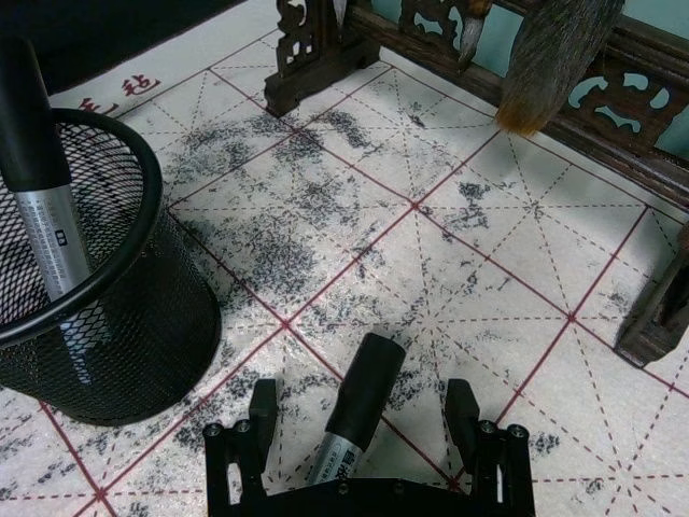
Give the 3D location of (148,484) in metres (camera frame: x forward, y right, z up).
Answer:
(0.166, -0.077, -0.089)

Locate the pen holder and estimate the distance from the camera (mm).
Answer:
[103, 322], 122 mm

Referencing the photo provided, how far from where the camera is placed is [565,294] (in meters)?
0.214

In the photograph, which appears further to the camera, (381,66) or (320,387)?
(381,66)

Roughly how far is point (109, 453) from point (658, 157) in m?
0.264

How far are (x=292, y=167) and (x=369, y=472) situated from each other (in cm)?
17.3

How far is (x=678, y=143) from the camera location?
10.22 inches

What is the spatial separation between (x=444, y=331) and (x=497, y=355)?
1.05 inches

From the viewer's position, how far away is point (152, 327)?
144mm

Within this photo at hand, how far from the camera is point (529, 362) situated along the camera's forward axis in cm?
19.5

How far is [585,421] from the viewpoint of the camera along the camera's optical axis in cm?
18.1

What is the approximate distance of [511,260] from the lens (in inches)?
8.84

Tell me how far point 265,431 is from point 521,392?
4.54 inches

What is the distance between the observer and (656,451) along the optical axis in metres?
0.174

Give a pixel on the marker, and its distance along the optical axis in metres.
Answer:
(360, 410), 0.167 metres

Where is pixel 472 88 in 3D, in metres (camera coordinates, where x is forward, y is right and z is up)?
(0.219, 0.068, 0.088)

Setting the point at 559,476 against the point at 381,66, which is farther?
the point at 381,66

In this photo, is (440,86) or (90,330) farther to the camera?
(440,86)

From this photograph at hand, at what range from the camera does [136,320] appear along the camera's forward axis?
0.134 meters
